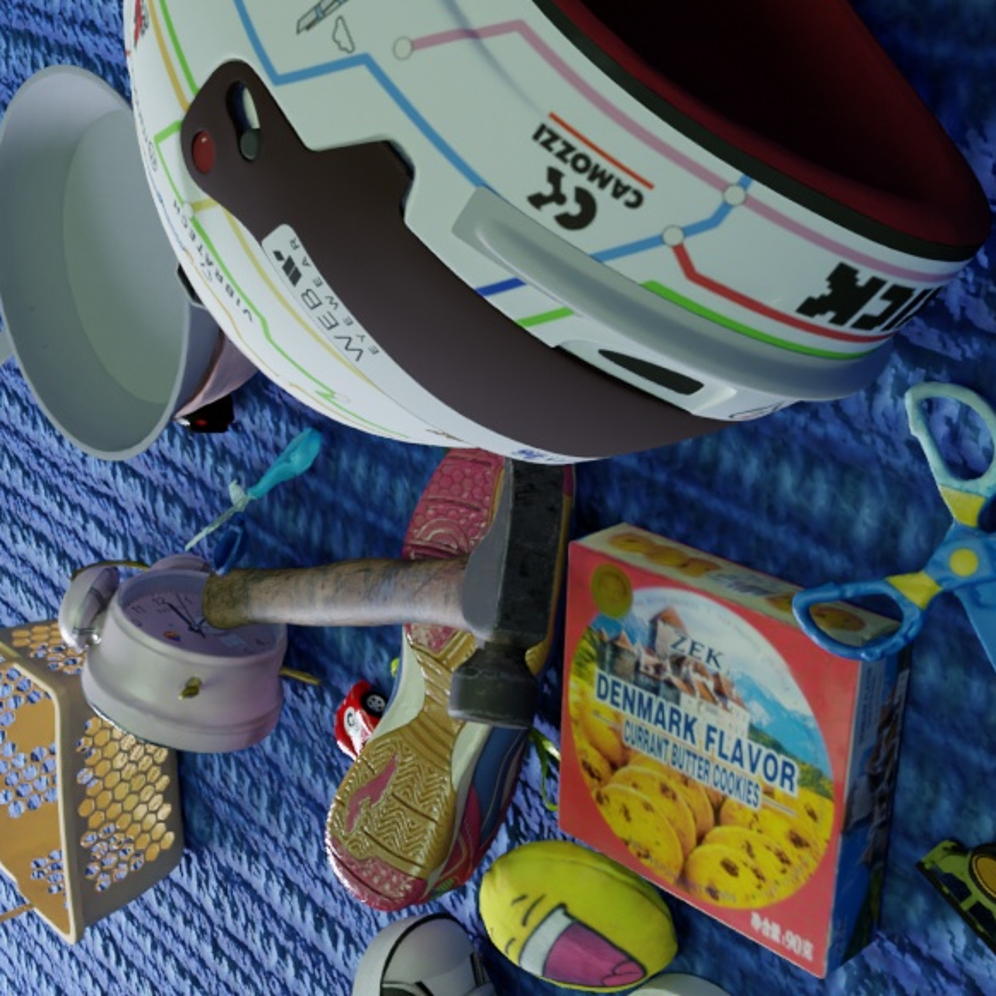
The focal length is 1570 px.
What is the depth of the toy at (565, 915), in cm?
72.4
